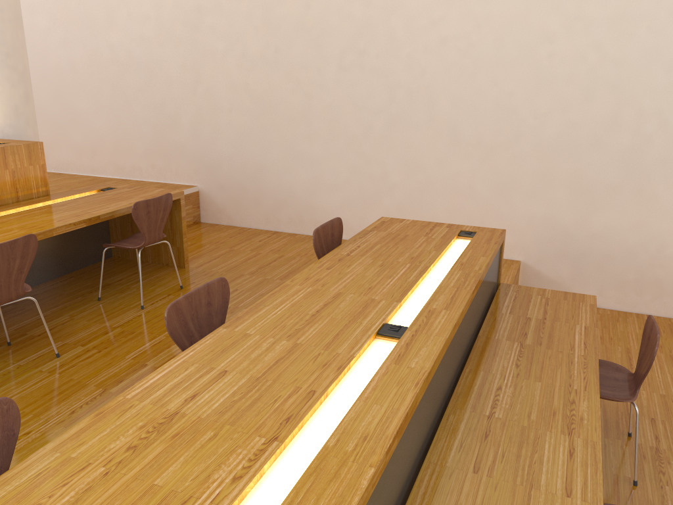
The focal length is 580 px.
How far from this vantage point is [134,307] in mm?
3783

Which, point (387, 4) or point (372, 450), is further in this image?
point (387, 4)

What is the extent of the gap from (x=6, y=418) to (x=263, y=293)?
2622 mm

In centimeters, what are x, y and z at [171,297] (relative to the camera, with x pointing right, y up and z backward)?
(-112, -31, -395)

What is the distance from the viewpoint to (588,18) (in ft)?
13.7

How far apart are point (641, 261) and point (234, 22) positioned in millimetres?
3958

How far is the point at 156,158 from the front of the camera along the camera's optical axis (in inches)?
235

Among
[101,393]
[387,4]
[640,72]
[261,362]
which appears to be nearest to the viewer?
[261,362]

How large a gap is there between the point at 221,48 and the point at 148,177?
1.59 meters

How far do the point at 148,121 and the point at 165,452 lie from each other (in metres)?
5.07

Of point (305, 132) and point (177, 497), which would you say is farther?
point (305, 132)

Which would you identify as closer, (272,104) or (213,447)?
(213,447)

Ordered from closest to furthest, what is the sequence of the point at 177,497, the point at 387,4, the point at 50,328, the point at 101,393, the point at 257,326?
the point at 177,497 < the point at 257,326 < the point at 101,393 < the point at 50,328 < the point at 387,4

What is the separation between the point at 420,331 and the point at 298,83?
11.9 ft

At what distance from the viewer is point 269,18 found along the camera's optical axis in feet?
16.7

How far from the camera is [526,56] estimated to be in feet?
14.4

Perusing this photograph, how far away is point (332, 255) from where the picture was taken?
2.87m

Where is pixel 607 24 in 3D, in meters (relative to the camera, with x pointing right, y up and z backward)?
(1.92, 1.62, -4.14)

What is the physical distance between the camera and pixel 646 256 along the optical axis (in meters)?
4.44

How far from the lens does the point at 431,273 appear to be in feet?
8.82

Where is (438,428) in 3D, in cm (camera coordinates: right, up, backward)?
(37, -63, -210)

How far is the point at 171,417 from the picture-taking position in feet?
4.96

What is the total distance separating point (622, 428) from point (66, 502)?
281 centimetres
